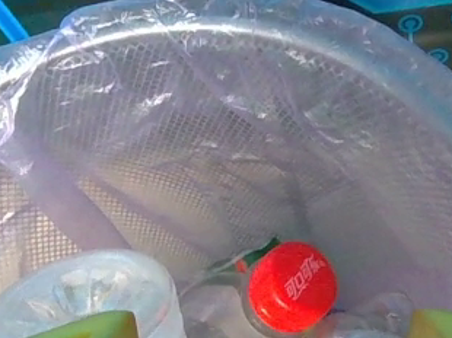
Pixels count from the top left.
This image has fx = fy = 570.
- Across the image, toward the red cap at (292, 283), which way does the round grey lilac-bagged bin at (188, 126) need to go? Left or right?
= right
- For grasp planning: is the width of the red cap at (292, 283) less than 7 cm? Write 1 for yes and 0 for no.
= 1
- Which direction on screen, down or up, brings the red cap at (292, 283) to the round grey lilac-bagged bin at (188, 126)?
= up
